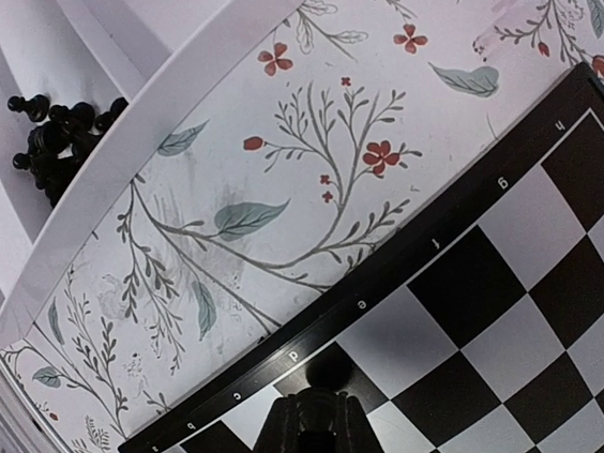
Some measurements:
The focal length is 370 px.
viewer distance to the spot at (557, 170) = 104mm
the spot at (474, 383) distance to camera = 115mm
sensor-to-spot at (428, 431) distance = 120mm
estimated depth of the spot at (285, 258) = 143mm
